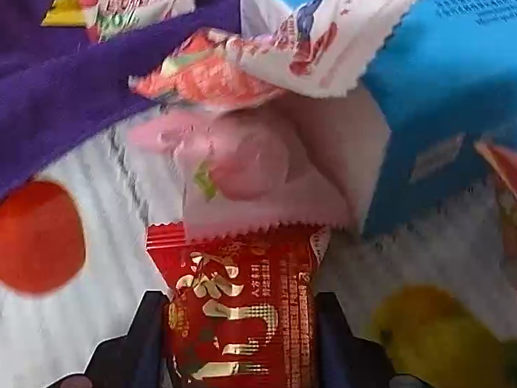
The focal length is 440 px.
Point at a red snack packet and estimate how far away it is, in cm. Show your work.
Position in the image: (240, 374)
Endpoints: (165, 337), (314, 336)
Size in the image = √((314 - 165)² + (337 - 336)²) = 149 px
Real size ≈ 3.7 cm
Depth = focal length · real size / size in the image = 440 · 3.7 / 149 = 10.9 cm
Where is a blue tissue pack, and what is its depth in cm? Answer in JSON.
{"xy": [507, 44], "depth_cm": 11.0}
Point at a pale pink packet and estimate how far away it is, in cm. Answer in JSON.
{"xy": [247, 172], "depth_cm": 11.9}
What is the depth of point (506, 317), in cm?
12.1
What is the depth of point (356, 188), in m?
0.123
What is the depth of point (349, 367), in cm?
8.5
